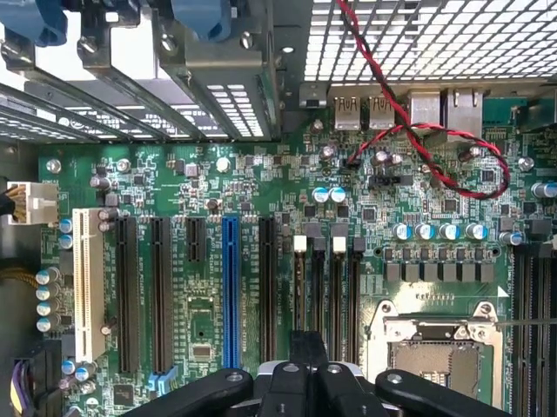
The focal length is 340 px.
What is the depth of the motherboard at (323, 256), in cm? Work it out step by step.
True size ≈ 27.5 cm
Opposite edges: (42, 261), (512, 254)
Size in pixels = √((512 - 42)² + (261 - 254)²) = 470 px
Depth = focal length × true size / size in pixels = 340 × 27.5 / 470 = 19.9 cm
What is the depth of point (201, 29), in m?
0.078
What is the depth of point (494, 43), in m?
0.120
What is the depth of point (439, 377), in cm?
19.7
